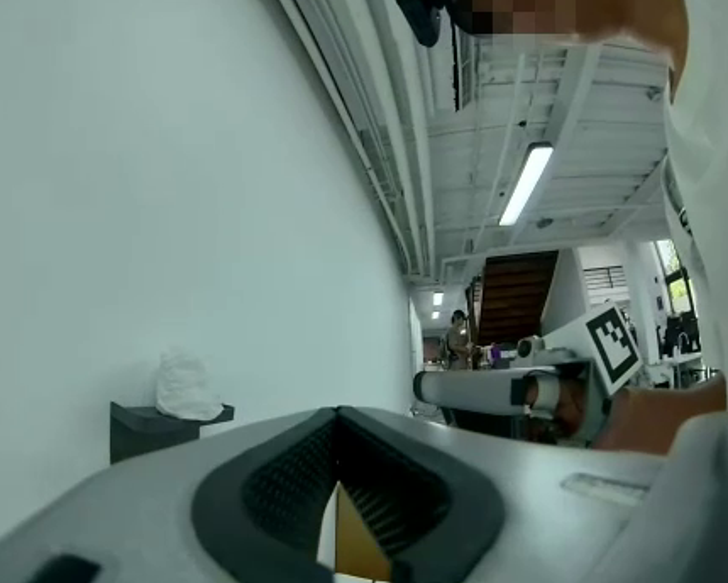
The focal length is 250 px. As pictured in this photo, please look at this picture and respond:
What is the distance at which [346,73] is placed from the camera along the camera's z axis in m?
1.155

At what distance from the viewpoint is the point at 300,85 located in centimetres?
95.9

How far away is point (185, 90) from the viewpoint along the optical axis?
37.0 centimetres

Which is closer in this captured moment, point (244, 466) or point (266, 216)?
point (244, 466)

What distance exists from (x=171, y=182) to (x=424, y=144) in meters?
1.671

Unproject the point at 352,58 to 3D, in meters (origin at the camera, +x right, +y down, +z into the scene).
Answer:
(-0.016, -1.231, 1.075)

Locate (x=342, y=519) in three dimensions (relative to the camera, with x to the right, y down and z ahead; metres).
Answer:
(-0.065, 1.115, 1.008)

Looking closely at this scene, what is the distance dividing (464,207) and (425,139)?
5.287 ft

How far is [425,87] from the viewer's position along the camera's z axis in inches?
49.82

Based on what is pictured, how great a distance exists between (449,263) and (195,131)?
13.258ft

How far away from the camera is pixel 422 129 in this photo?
4.860 feet

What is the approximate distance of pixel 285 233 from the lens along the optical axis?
76.5 cm

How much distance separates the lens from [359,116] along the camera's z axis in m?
1.470

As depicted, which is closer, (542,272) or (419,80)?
(419,80)

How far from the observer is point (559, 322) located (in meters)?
4.035

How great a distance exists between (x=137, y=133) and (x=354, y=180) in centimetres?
157.3

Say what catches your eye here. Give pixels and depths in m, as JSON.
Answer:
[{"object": "roll", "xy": [188, 387], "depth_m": 0.282}]

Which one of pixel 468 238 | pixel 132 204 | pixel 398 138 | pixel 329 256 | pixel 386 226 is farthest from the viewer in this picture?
pixel 468 238
